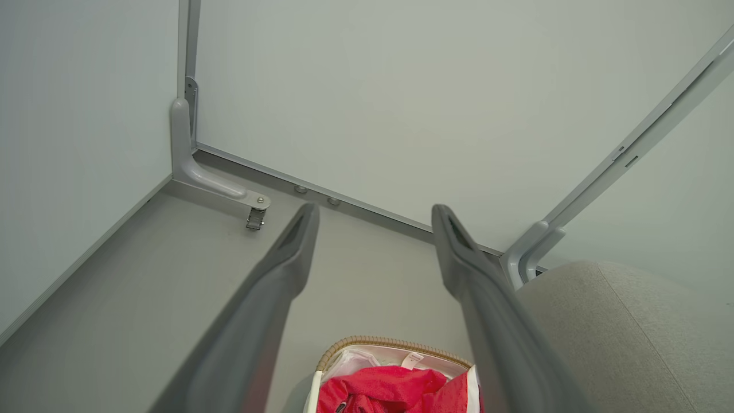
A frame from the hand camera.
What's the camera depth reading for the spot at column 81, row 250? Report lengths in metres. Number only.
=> 0.395
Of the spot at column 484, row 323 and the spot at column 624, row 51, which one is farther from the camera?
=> spot at column 624, row 51
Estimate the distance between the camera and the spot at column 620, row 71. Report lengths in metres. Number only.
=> 0.547
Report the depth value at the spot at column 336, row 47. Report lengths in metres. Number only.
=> 0.545
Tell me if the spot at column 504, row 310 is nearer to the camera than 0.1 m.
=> Yes
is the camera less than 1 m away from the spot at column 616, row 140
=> Yes
